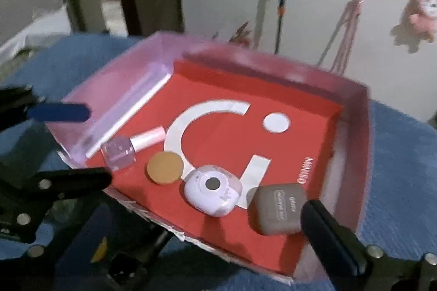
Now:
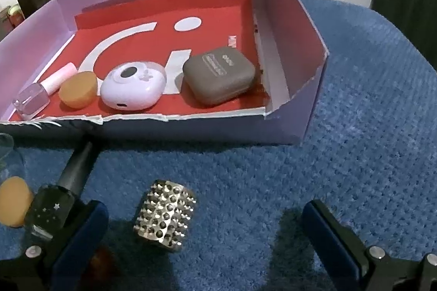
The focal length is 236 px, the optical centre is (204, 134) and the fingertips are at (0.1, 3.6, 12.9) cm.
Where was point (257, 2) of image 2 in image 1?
[344, 115]
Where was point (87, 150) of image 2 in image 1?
[161, 238]
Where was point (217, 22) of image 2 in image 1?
[302, 132]
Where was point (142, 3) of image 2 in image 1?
[240, 77]
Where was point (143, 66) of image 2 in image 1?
[225, 183]
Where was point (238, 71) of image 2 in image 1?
[295, 219]
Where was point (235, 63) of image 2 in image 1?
[296, 209]
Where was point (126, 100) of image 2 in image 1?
[203, 207]
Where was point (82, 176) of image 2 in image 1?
[154, 254]
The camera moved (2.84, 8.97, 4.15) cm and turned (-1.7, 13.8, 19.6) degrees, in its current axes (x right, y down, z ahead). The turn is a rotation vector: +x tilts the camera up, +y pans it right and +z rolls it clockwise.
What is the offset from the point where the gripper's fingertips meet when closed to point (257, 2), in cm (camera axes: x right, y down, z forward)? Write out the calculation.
Same point in image 1: (344, 115)
Lens distortion: too large to triangulate
Estimated depth ≈ 25.0 cm
Right of the camera ≈ 6.5 cm
Down from the camera ≈ -16.1 cm
Offset = (right, down, depth) - fingertips = (6.5, -16.1, 25.0) - (0.1, 3.6, 12.9) = (6.4, -19.7, 12.1) cm
Between the fingers? no
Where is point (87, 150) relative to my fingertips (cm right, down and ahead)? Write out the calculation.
Same point in image 1: (161, 238)
Lens distortion: too large to triangulate
Estimated depth ≈ 14.3 cm
Right of the camera ≈ -7.8 cm
Down from the camera ≈ 1.0 cm
Offset = (right, down, depth) - fingertips = (-7.8, 1.0, 14.3) - (0.1, 3.6, 12.9) = (-7.9, -2.6, 1.4) cm
Between the fingers? no
